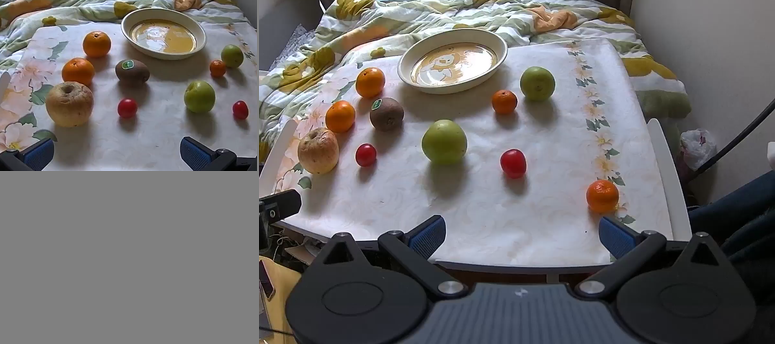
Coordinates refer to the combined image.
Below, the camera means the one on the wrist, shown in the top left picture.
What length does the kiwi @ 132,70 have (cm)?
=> It's 6 cm long.
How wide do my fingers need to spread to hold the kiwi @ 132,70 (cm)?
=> Somewhere near 4 cm.
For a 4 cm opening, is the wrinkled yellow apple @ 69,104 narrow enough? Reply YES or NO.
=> NO
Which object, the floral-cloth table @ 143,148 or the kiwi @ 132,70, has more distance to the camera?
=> Probably the kiwi.
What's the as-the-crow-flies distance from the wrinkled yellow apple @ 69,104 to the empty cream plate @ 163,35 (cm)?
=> Around 30 cm, point to point.
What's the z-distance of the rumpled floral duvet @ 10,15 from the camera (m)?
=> The depth is 0.85 m.
